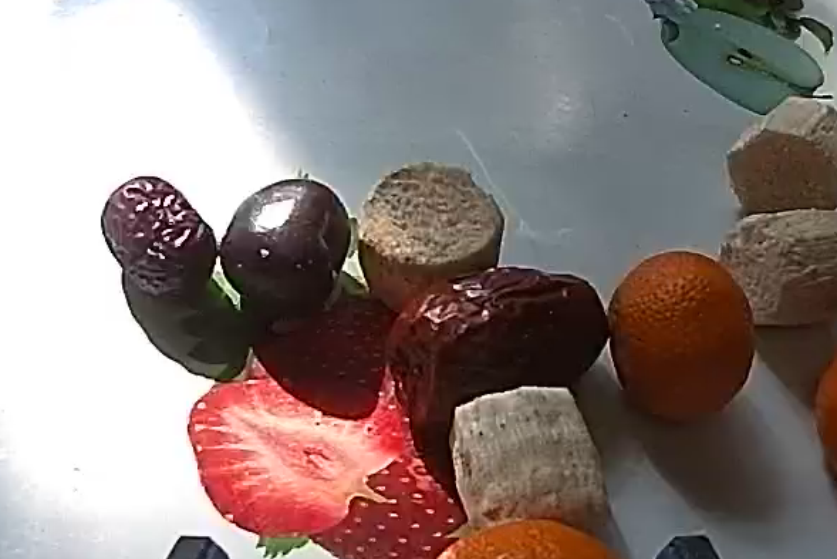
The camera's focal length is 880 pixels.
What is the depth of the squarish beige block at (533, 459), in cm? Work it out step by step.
True span ≈ 2.4 cm
Opposite edges: (452, 459), (598, 459)
Span in pixels = 598 − 452 = 146 px
Distance = focal length × true span ÷ span in pixels = 880 × 2.4 ÷ 146 = 14.5 cm
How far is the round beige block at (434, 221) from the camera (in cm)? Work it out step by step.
True span ≈ 2.9 cm
Opposite edges: (359, 258), (491, 194)
Span in pixels = √((491 − 359)² + (258 − 194)²) = 147 px
Distance = focal length × true span ÷ span in pixels = 880 × 2.9 ÷ 147 = 17.4 cm
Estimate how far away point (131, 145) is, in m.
0.20
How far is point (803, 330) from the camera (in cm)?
19.4
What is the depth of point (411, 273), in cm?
16.5
